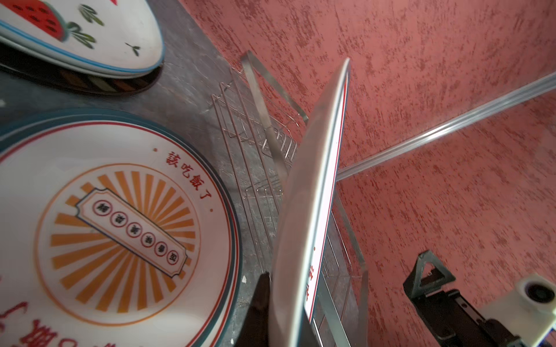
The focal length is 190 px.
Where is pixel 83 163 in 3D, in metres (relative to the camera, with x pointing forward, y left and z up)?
(0.138, 0.136, 0.006)

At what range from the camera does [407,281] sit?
28.4 centimetres

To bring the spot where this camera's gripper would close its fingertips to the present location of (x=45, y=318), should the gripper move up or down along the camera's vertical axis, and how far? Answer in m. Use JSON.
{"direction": "down", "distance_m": 0.019}

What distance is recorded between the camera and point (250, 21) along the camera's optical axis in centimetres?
46.7

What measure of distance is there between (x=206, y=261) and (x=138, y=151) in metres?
0.116

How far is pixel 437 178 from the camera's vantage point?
0.770 meters

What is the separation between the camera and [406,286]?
0.288 m

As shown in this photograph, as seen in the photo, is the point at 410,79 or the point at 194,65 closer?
the point at 194,65

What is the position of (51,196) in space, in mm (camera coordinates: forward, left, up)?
(119, 137, -14)

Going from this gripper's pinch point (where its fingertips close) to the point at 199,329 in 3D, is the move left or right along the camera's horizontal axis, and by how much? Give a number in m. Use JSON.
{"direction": "left", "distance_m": 0.061}

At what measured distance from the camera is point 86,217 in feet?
0.427

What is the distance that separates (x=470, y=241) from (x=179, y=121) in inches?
35.72

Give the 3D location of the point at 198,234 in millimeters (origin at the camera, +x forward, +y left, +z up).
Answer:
(203, 80, -60)

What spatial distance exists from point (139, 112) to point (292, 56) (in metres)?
0.438

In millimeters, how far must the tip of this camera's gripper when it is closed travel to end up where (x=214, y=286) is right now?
119

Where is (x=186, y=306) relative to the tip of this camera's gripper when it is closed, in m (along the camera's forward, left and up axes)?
(0.066, 0.073, -0.052)

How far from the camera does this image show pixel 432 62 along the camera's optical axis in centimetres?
59.2

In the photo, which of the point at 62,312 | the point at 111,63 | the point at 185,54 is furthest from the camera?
the point at 185,54

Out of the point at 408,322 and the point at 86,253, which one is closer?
the point at 86,253

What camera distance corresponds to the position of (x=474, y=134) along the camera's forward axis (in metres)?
0.766

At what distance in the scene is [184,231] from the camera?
189 millimetres

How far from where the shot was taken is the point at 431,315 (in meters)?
0.260

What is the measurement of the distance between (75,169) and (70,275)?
6.3 centimetres

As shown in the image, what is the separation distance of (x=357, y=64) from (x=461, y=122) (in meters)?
0.573

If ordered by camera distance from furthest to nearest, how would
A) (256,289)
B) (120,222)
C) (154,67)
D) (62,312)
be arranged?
(154,67) → (120,222) → (62,312) → (256,289)

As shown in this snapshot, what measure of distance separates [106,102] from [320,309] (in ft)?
1.258

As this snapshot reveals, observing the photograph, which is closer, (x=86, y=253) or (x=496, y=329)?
(x=86, y=253)
